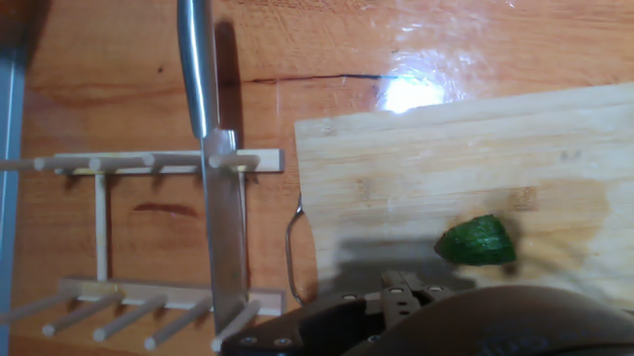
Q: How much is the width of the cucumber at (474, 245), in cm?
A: 3.3 centimeters
